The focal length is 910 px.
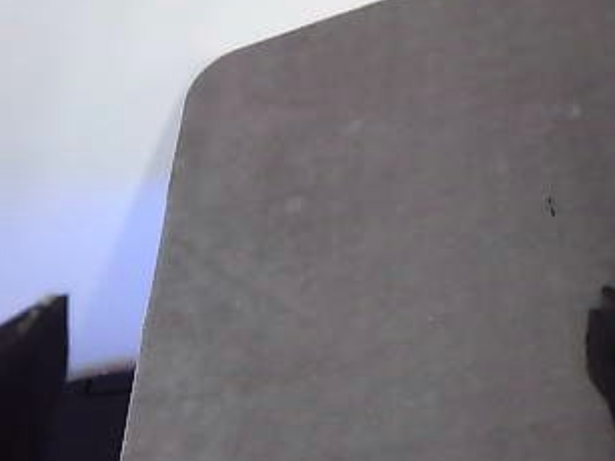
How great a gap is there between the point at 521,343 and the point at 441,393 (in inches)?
2.45

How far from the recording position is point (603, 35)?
2.348ft

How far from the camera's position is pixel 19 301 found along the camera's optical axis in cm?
132.4

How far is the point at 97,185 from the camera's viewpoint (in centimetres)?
110.9

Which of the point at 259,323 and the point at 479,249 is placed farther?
the point at 259,323

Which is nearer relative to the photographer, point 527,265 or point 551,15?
point 527,265

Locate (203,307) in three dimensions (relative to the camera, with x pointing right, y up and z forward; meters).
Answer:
(-0.085, -0.062, 0.755)

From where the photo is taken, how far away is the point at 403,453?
0.602m

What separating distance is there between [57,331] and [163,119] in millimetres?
911

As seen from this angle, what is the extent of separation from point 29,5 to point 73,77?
99mm

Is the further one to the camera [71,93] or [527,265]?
[71,93]

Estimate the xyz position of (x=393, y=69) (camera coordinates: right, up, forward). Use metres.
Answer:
(0.078, 0.145, 0.809)

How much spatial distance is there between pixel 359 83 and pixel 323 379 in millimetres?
289

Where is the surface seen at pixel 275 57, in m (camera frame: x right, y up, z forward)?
(-0.032, 0.174, 0.900)

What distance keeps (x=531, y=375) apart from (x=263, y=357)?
0.207 m

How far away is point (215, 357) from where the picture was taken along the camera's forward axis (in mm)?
719

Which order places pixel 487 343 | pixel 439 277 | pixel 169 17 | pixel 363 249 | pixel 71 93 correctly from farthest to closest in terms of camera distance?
pixel 71 93 → pixel 169 17 → pixel 363 249 → pixel 439 277 → pixel 487 343

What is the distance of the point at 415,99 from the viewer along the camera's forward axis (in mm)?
775

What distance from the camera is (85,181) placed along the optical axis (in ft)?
3.621

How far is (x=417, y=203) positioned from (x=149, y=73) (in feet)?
1.285

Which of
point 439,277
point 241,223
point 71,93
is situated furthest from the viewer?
point 71,93

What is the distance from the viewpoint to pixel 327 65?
85.5cm

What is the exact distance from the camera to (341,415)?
0.638 meters
